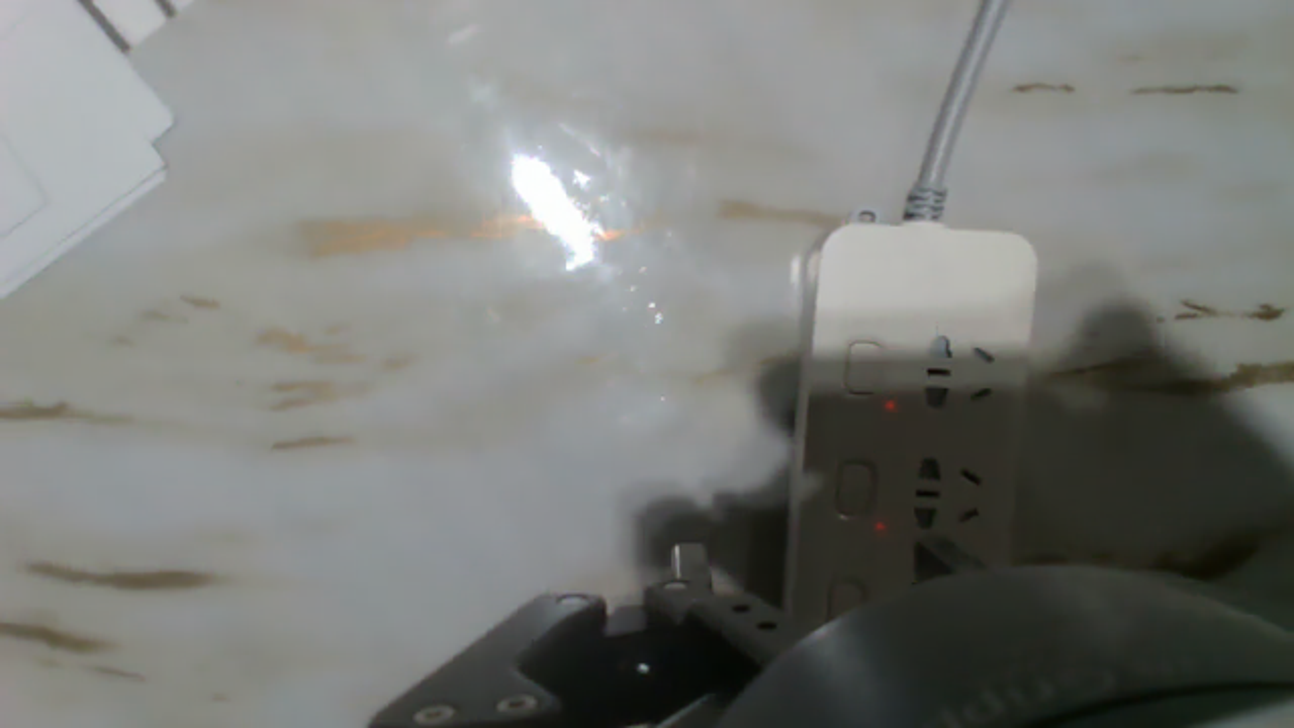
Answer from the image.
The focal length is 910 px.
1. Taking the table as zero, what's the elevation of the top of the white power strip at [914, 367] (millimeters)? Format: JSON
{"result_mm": 29}
